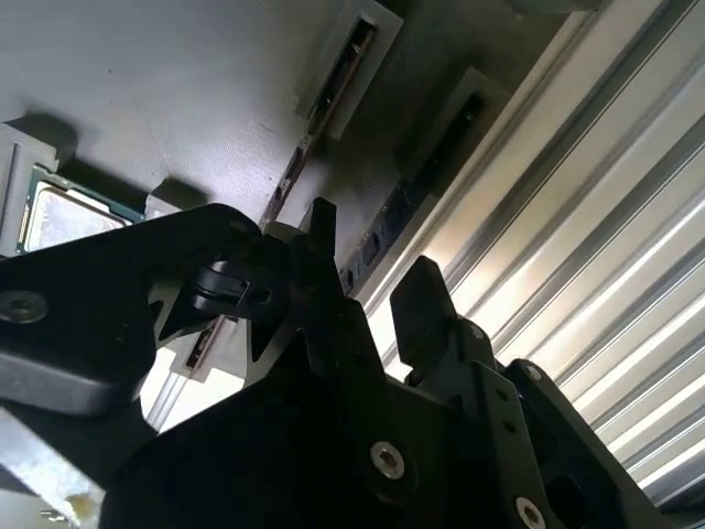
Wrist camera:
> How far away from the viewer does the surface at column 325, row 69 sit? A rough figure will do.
5 in
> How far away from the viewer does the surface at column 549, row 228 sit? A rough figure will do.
7 in
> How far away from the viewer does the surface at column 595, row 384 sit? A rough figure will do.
8 in
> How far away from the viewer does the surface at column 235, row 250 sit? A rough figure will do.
4 in
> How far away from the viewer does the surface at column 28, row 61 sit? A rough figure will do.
5 in
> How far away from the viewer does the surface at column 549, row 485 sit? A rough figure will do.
3 in
